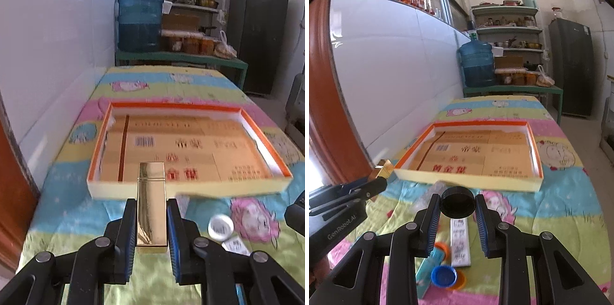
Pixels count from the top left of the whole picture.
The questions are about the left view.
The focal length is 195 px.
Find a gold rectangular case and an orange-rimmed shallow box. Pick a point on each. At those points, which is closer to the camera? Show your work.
Gold rectangular case: pixel (151, 205), depth ≈ 11.4 cm
Orange-rimmed shallow box: pixel (186, 187), depth ≈ 23.7 cm
Comparison: 11.4 < 23.7
Closer: gold rectangular case
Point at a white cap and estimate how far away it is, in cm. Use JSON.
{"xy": [221, 227], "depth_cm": 21.0}
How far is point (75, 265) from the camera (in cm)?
6.2
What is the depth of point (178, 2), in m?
1.632
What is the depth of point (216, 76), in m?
0.746
